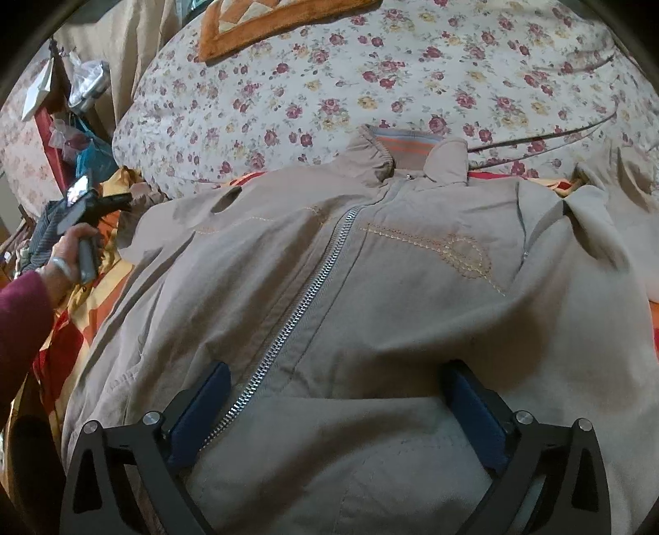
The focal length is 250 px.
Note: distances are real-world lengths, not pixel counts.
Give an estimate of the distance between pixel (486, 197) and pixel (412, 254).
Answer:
Roughly 0.123 m in a straight line.
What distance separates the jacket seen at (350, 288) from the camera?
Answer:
0.144 m or so.
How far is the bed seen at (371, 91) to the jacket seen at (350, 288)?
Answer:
They're about 0.320 m apart.
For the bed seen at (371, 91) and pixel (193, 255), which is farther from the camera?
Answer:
The more distant is the bed seen at (371, 91).
